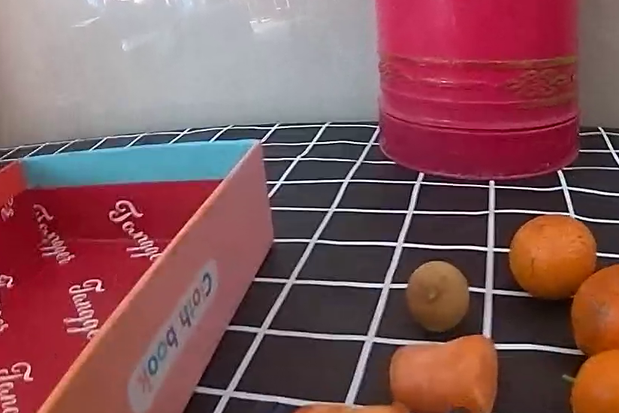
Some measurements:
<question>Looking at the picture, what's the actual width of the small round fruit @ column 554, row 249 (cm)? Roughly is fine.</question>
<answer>roughly 4 centimetres</answer>
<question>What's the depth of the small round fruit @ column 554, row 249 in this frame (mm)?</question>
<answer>roughly 217 millimetres</answer>
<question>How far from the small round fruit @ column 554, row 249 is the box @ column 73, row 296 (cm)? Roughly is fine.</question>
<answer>roughly 23 centimetres</answer>
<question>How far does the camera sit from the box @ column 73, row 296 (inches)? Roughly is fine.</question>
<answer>roughly 10 inches</answer>
